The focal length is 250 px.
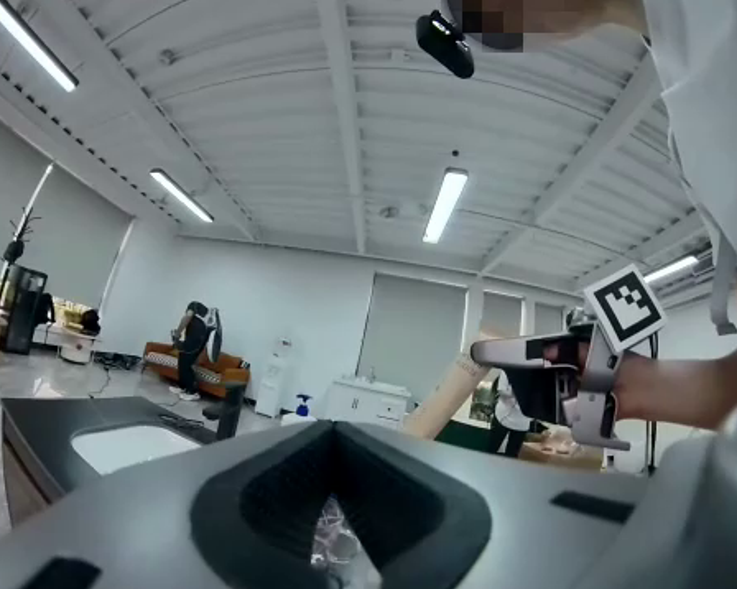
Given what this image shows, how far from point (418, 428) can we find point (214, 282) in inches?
179.31

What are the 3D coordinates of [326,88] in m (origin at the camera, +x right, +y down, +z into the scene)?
(-0.260, -1.538, 1.533)

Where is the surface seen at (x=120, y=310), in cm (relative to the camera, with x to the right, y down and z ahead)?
(-424.9, 22.5, 304.4)

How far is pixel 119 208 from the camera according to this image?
2801 mm

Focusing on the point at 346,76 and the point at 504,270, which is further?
the point at 504,270

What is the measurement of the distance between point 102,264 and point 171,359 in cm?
205.8

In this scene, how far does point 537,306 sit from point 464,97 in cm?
361.2

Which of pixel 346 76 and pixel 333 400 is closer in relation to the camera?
pixel 346 76

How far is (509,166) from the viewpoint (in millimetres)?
2017

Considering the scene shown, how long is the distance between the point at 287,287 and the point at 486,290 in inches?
128.25

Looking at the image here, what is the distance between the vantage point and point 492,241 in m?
3.251

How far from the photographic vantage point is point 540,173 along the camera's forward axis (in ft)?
6.513

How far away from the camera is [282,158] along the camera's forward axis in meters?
2.326

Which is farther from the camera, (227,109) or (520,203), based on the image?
(520,203)

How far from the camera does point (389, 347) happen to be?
12.185 feet

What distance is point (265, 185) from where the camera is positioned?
278.6 cm

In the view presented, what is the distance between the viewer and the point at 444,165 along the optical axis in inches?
85.88

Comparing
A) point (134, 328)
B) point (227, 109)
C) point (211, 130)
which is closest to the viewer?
point (227, 109)

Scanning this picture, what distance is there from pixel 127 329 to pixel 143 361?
0.865m

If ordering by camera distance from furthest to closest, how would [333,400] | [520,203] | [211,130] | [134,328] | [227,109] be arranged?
[134,328] > [333,400] > [520,203] > [211,130] > [227,109]

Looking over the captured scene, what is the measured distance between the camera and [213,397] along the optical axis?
9.728 feet

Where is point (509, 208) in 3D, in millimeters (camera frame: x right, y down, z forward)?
(1559, -948, 2551)

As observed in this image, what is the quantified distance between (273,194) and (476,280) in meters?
3.343
